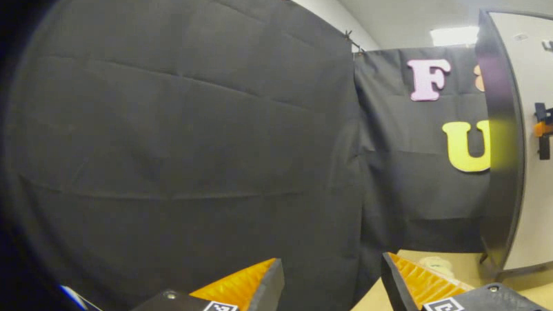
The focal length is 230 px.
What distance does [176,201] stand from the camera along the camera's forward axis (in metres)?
0.712

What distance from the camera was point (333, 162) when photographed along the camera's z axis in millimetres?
1229

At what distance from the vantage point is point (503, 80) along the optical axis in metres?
0.335

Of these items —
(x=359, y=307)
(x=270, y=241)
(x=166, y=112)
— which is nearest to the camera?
(x=359, y=307)

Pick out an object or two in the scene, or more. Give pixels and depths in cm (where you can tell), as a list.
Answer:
- dark vertical handle (543,141)
- black cloth wall (181,134): 73.6 cm
- cabinet (501,154): 42.5 cm

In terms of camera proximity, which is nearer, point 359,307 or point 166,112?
point 359,307

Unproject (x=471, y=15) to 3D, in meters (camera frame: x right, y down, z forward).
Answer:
(2.523, -2.235, 1.502)

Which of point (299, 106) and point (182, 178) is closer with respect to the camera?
point (182, 178)

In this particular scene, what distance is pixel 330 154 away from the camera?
1229mm

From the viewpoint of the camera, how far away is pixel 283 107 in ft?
3.452

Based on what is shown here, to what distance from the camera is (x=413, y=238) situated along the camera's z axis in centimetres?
101.0

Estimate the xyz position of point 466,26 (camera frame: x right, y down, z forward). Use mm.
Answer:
(2668, -2219, 1797)

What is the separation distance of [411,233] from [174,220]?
1193mm

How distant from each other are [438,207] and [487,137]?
555 millimetres

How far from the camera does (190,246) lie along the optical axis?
0.719m

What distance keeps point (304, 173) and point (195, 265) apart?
71.5 centimetres

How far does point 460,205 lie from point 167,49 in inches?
63.57

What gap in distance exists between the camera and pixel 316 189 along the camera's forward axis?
1140 mm
